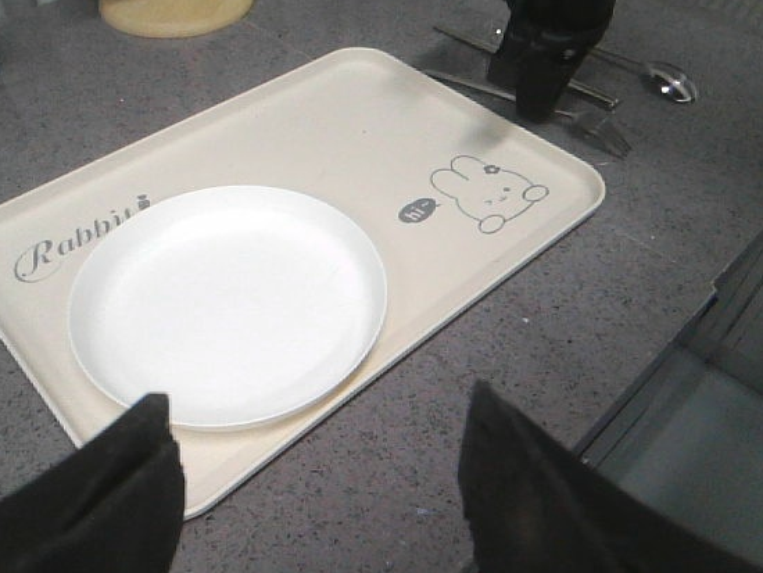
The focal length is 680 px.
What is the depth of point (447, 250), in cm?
43.9
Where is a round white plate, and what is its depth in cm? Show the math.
Position in the image: (233, 300)
Opposite edges: (70, 308), (384, 308)
Size in the image = 384 - 70 = 314 px
True size ~ 18.0 cm
Distance = focal length * true size / size in the image = 680 * 18.0 / 314 = 39.0 cm
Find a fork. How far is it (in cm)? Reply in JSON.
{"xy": [594, 124], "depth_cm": 52.6}
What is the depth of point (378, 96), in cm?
55.7
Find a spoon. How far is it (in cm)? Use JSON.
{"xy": [667, 78], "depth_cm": 55.9}
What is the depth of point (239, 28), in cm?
64.1
